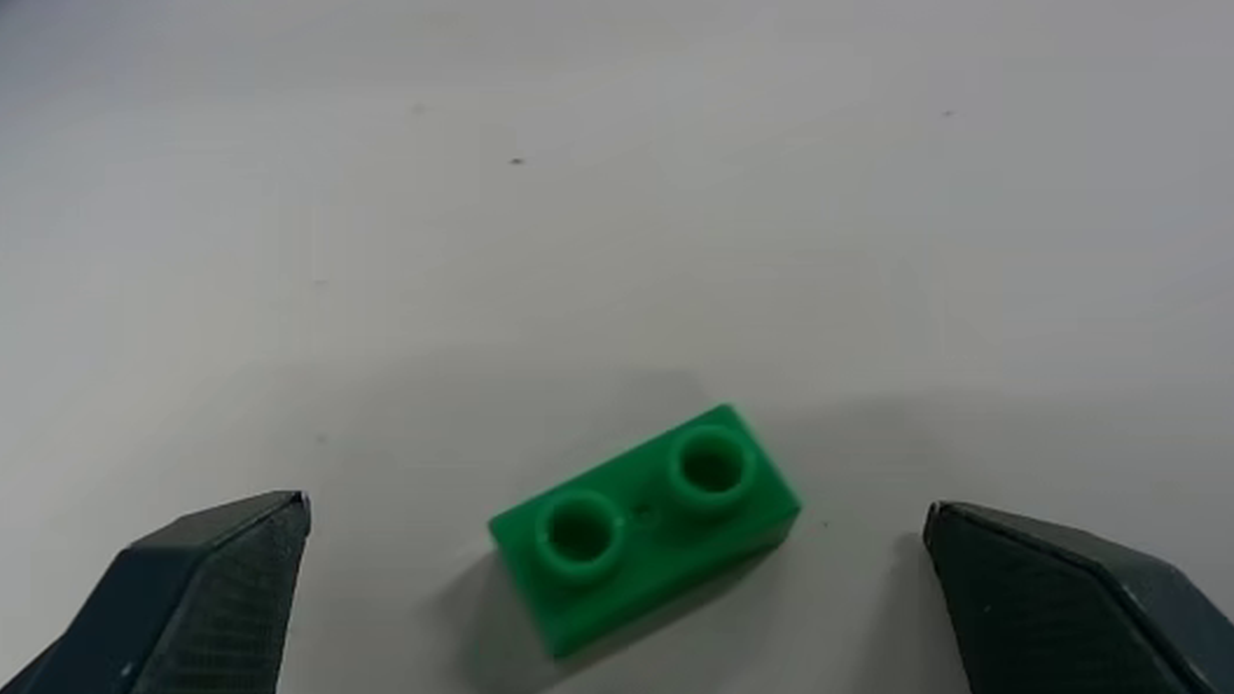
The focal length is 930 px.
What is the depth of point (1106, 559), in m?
0.074
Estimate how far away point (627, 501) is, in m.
0.096
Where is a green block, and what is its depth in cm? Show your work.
Position in the image: (613, 543)
Endpoints: (522, 591), (772, 465)
Apparent size = √((772 − 522)² + (591 − 465)²) = 280 px
True size ≈ 2.9 cm
Distance from the camera = focal length × true size / apparent size = 930 × 2.9 / 280 = 9.6 cm
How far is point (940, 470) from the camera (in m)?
0.107
